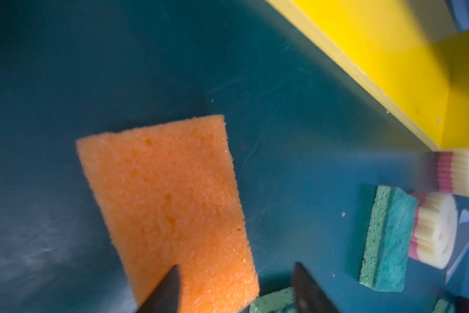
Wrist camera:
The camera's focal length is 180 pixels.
Q1. The orange-topped sponge @ <160, 173> would fall on which page of a book spread, right or left, if the image is printed as-is?
A1. left

Q2. Which side of the orange-topped sponge @ <160, 173> do I nudge, right or left, so it ends up closer to the middle of the image?
A2. left

Q3. For the shortest reach from an image edge to the green sponge @ <384, 265>, should the arm enter from the right or left edge?
A3. right

Q4. Cropping away the lower part of the picture bit by bit, which of the green sponge @ <384, 265> or the orange-topped sponge @ <160, 173> is the last to remain?
A4. the orange-topped sponge

Q5. With a left-right mirroring error, which side of the gripper would the green sponge @ <384, 265> show up on in the camera image, right or left?
A5. left

Q6. Assuming they are the same real size, which would fill more of this camera's frame, the green sponge @ <384, 265> or the orange-topped sponge @ <160, 173>?
A6. the orange-topped sponge

